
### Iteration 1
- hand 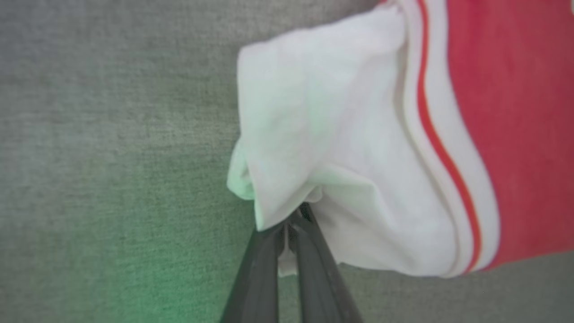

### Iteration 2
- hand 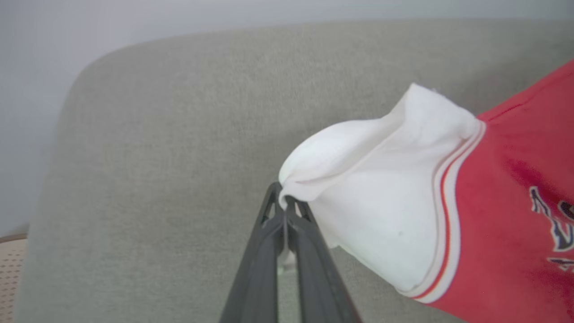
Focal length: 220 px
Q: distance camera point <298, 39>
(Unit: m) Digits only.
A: 0.29
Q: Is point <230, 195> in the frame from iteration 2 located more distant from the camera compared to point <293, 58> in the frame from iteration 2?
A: No.
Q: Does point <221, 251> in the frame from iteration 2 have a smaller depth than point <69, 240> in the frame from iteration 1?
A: No.
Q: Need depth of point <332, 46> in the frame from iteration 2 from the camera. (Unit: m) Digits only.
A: 0.28
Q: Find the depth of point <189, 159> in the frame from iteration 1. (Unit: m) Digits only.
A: 0.08
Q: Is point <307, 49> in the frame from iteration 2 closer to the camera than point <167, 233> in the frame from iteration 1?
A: No.
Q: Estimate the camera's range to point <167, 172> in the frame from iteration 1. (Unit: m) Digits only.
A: 0.08
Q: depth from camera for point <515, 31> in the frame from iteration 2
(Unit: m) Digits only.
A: 0.29
